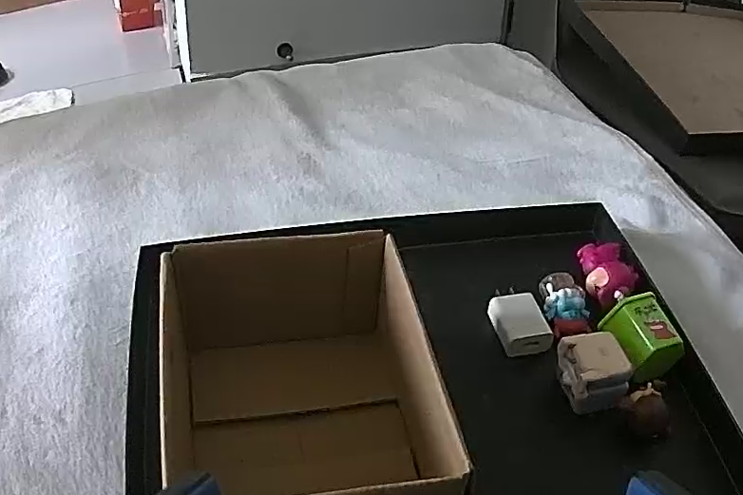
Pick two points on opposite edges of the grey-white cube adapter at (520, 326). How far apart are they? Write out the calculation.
Physical size ≈ 4.9 cm
Opposite edges: (506, 295), (534, 353)
Size in the image = sqrt((534 - 506)^2 + (353 - 295)^2) = 64 px
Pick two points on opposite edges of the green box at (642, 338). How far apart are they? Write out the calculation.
Physical size ≈ 6.6 cm
Opposite edges: (621, 300), (666, 378)
Size in the image = sqrt((666 - 621)^2 + (378 - 300)^2) = 90 px
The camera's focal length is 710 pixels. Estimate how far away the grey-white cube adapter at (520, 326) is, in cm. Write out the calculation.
Depth = focal length * physical size / size in the image = 710 * 4.9 / 64 = 54.4 cm
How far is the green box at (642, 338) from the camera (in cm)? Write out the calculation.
Depth = focal length * physical size / size in the image = 710 * 6.6 / 90 = 52.1 cm
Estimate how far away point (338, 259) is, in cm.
44.1
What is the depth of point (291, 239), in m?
0.426
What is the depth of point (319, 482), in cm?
40.7
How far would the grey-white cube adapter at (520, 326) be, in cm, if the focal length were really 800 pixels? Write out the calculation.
Depth = focal length * physical size / size in the image = 800 * 4.9 / 64 = 61.3 cm
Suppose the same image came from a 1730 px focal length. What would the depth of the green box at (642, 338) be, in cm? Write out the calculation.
Depth = focal length * physical size / size in the image = 1730 * 6.6 / 90 = 126.9 cm
